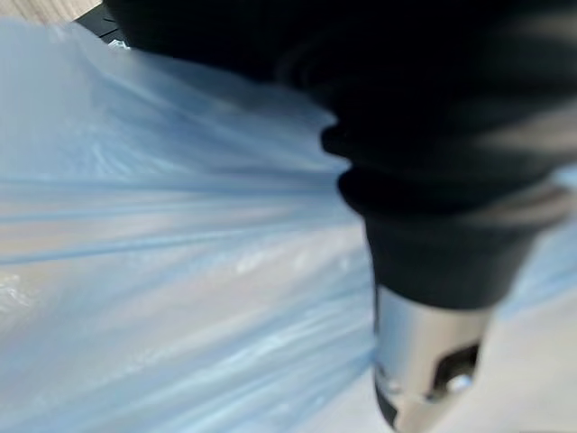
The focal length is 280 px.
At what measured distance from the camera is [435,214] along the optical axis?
0.249 feet

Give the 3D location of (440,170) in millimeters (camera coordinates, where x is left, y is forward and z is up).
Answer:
(-36, 71, 16)

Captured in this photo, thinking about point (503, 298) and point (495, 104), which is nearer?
point (495, 104)

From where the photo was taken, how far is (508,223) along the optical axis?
7.3cm

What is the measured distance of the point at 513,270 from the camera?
0.282ft

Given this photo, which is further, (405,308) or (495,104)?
(405,308)

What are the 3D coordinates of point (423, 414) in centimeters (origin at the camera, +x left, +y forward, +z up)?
(-5.2, 11.4, -7.3)

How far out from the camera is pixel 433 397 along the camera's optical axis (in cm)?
10.8

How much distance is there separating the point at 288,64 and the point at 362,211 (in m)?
0.050

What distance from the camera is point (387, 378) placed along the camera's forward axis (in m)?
0.113

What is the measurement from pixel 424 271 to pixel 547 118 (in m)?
0.048

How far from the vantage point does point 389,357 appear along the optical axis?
10.9cm

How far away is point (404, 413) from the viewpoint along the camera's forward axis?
0.114m

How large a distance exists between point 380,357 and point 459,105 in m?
0.094

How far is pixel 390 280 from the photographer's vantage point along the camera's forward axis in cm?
9.8

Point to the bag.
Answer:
[163,253]

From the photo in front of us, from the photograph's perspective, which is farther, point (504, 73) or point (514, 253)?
point (514, 253)
